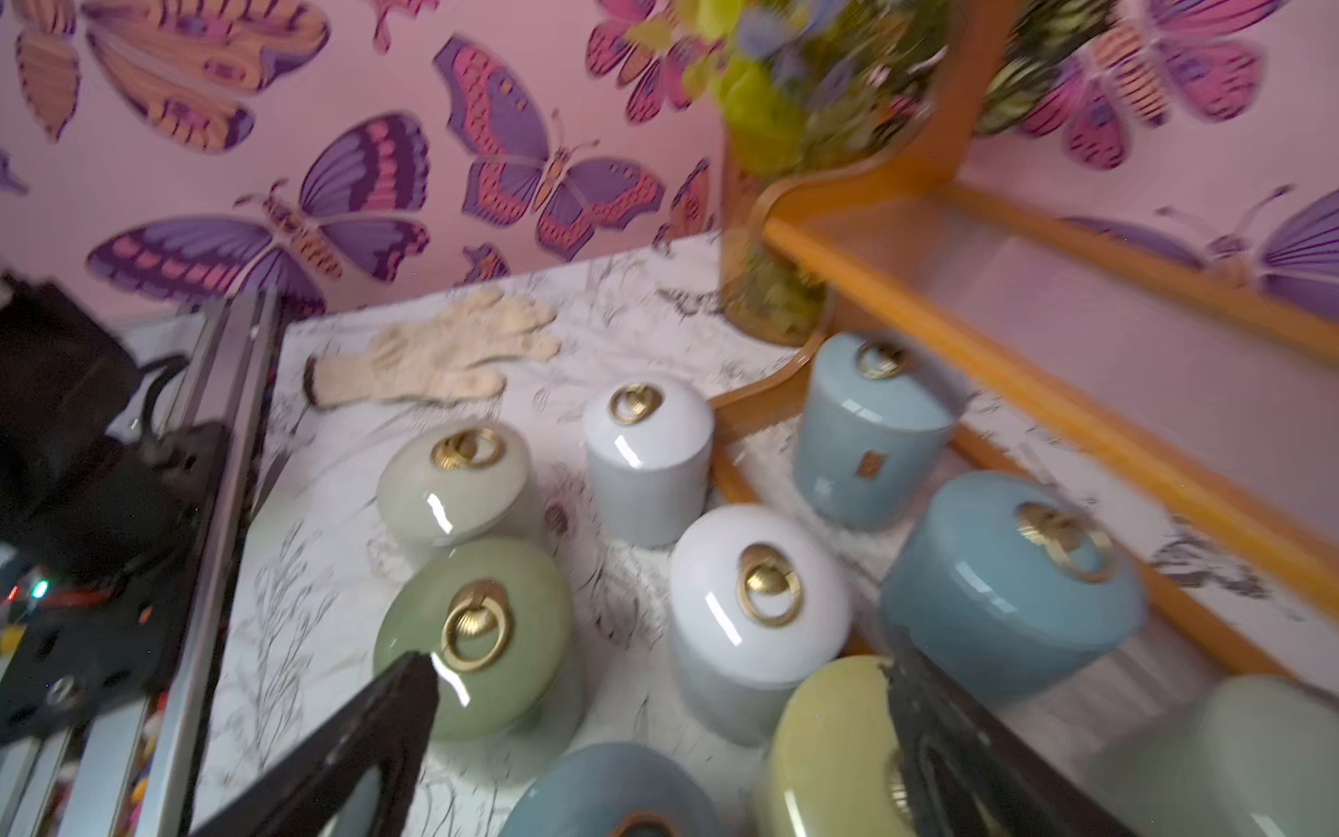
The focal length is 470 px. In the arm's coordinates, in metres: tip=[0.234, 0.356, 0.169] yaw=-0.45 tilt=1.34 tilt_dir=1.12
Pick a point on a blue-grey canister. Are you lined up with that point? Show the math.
Blue-grey canister: pixel (602, 789)
Going straight down, the gripper lands at: (659, 789)
Error right in the image: about -0.017 m
Error up in the image: about -0.001 m
Image right, in the arm's axes = (cos(yaw), sin(yaw)) = (cos(-0.45), sin(-0.45)) = (0.900, -0.435)
Image up, in the arm's axes = (-sin(yaw), cos(yaw)) = (0.435, 0.900)
Move = error right * image right + error up * image up = -0.017 * (0.900, -0.435) + (-0.001) * (0.435, 0.900) = (-0.016, 0.006) m
New position = tip + move = (0.234, 0.356) + (-0.016, 0.006) = (0.218, 0.362) m
Distance to move = sqrt((-0.016)^2 + 0.006^2) = 0.017 m
Lined up (within 0.02 m)? 0.017 < 0.02, so yes
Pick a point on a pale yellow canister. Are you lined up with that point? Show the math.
Pale yellow canister: pixel (818, 748)
Going straight down, the gripper lands at: (659, 789)
Error right in the image: about 0.049 m
Error up in the image: about 0.009 m
Image right, in the arm's axes = (cos(yaw), sin(yaw)) = (cos(-0.45), sin(-0.45)) = (0.900, -0.435)
Image up, in the arm's axes = (-sin(yaw), cos(yaw)) = (0.435, 0.900)
Move = error right * image right + error up * image up = 0.049 * (0.900, -0.435) + 0.009 * (0.435, 0.900) = (0.048, -0.013) m
New position = tip + move = (0.234, 0.356) + (0.048, -0.013) = (0.282, 0.343) m
Distance to move = sqrt(0.048^2 + (-0.013)^2) = 0.050 m
Lined up (within 0.02 m)? 0.050 >= 0.02, so no
